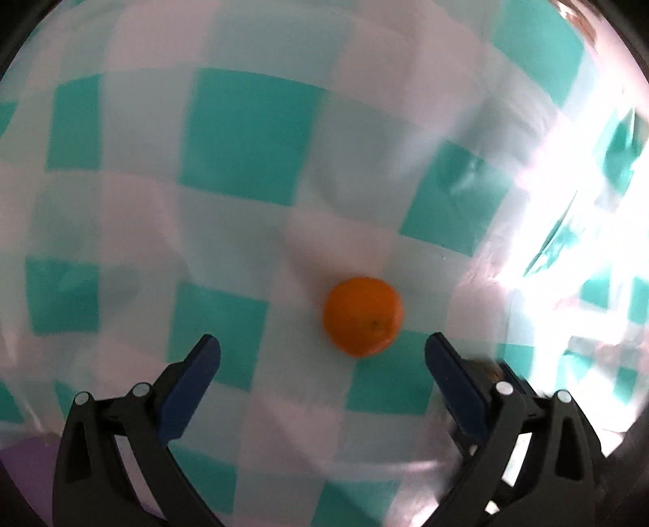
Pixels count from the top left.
Please tell me the depth of pixel (175, 111) as seen from the camera.
A: 1.8 in
B: 3.2 in

B

Say how far pixel (453, 129) is from pixel (282, 54).
A: 1.7 in
B: 3.2 in

B

So how far away from us is pixel (509, 239) in this picture?
A: 5.2 in
B: 3.2 in
C: 8.4 in

A

Pixel (282, 54) is how far from the camera?
A: 1.1 in
B: 1.8 in
C: 0.7 in
D: 2.8 in

D

